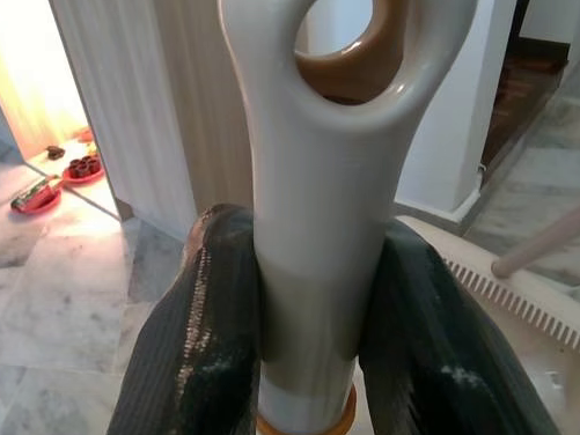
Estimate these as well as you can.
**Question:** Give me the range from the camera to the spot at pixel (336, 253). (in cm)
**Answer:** Around 7.0 centimetres

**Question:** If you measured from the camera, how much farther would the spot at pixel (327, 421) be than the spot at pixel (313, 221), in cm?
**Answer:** Around 3.4 centimetres

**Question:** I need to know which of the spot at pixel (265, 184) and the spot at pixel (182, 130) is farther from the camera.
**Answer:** The spot at pixel (182, 130)

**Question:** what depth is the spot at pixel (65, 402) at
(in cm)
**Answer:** Around 91.5 centimetres

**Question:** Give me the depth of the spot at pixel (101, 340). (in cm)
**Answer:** Around 102.6 centimetres

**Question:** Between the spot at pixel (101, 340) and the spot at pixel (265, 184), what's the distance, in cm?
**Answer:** Around 107.6 centimetres

